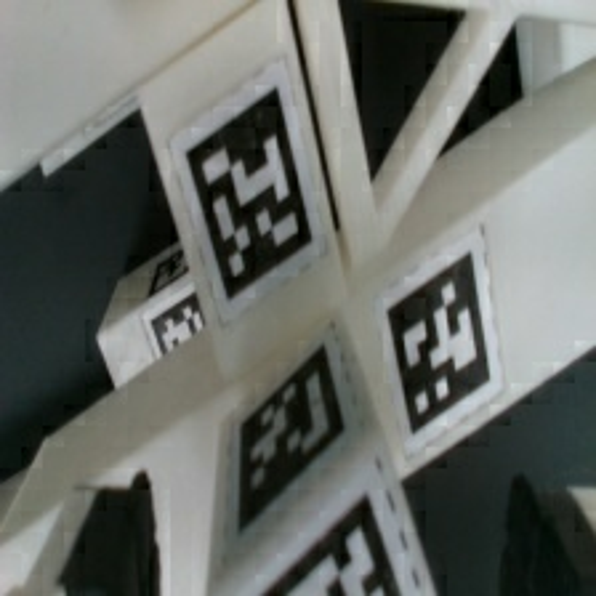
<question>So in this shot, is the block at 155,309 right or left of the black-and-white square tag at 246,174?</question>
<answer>left</answer>
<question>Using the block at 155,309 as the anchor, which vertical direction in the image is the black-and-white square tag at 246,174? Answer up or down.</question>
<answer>up</answer>
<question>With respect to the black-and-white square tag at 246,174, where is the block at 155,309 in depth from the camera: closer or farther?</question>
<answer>farther</answer>
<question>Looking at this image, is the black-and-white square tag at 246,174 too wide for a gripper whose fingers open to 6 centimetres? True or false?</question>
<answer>False.</answer>
